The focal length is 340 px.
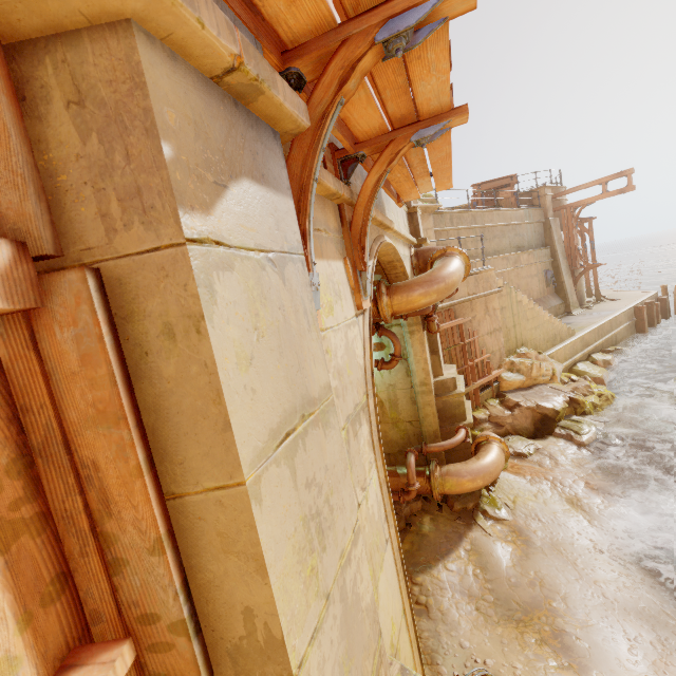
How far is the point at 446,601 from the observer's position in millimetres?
5012

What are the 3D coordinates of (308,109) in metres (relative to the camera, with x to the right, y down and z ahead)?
(-0.13, -1.01, 1.49)

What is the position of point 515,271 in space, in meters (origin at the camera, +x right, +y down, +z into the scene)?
(8.55, -3.17, 16.23)

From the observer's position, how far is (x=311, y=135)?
152 centimetres

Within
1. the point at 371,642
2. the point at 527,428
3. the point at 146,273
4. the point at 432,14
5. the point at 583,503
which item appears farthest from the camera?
the point at 527,428

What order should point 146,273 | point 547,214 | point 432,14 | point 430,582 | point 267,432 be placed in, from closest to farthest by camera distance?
point 146,273, point 267,432, point 432,14, point 430,582, point 547,214

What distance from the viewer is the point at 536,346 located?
1188cm

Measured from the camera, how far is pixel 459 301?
9.10 metres

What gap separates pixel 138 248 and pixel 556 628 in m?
6.26

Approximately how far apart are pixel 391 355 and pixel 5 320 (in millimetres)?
5592

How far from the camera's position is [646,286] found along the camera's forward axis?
125ft

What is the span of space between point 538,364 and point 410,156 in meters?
9.79

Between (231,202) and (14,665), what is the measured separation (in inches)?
44.1

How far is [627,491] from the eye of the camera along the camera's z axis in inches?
276

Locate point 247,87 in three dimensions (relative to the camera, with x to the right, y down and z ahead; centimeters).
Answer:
(-28, -78, 105)

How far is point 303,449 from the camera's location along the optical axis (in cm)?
119

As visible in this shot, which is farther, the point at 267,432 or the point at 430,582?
the point at 430,582

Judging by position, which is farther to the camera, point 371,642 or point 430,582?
point 430,582

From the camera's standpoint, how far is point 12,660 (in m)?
0.63

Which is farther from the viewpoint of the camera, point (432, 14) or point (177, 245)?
point (432, 14)

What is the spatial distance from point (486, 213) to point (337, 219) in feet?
49.3

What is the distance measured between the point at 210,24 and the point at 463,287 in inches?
370

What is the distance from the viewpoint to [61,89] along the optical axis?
0.76m
